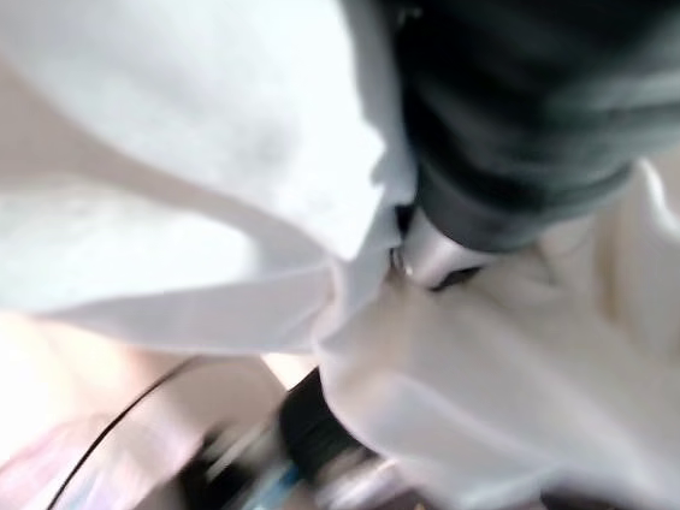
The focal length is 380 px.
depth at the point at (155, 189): 8.2 cm
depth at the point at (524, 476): 10.0 cm
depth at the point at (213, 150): 7.2 cm
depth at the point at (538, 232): 8.3 cm
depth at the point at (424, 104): 7.3 cm
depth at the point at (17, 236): 7.2 cm
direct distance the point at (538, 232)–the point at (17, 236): 10.3 cm
